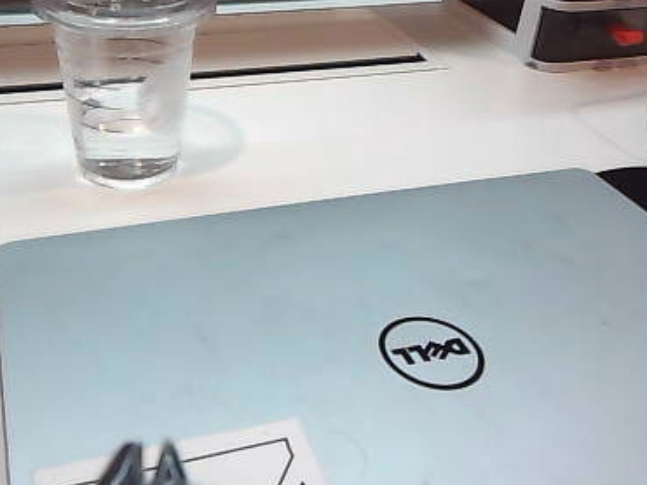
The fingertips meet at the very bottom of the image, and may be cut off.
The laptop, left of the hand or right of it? right
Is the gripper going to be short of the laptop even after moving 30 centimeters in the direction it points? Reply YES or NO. NO
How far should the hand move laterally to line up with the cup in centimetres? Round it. 4 left
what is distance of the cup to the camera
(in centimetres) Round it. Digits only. 39
